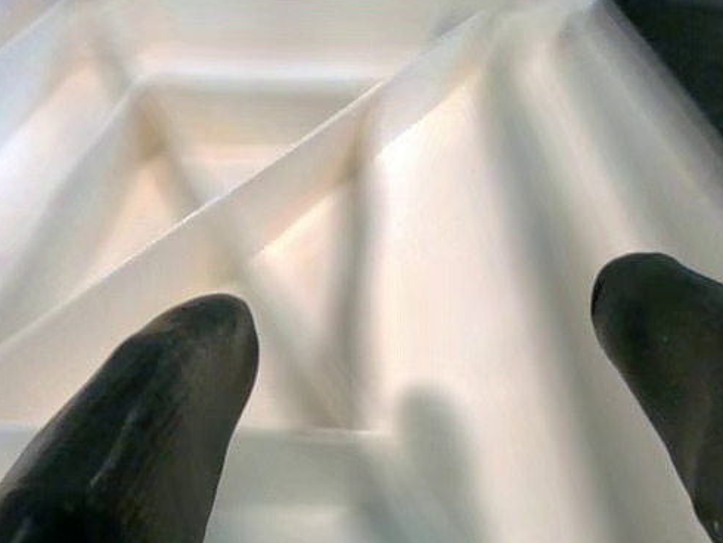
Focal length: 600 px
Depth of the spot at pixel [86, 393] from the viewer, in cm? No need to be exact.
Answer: approx. 7 centimeters
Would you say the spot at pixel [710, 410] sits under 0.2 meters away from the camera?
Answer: yes
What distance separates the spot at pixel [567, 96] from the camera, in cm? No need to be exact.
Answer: approx. 23 centimeters
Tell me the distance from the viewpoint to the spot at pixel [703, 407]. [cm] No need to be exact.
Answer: approx. 8 centimeters
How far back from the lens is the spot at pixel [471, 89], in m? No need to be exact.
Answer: approx. 0.26 meters
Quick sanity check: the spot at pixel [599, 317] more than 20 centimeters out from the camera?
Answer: no
